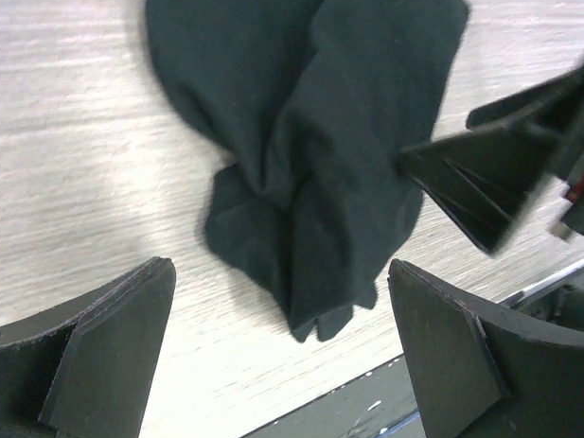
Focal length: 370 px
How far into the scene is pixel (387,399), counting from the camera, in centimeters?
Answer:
32.1 cm
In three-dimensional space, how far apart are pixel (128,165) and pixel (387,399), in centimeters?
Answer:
28.1 cm
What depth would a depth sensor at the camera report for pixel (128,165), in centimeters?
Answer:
22.2 cm
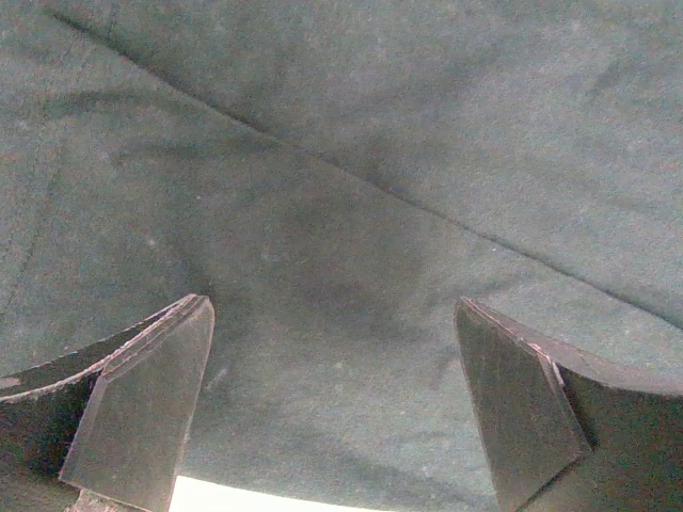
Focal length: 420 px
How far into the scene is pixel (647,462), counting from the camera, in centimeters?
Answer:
6.0 cm
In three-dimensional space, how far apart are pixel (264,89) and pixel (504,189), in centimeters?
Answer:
10.3 cm
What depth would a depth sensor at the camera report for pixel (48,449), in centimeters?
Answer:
6.6 cm
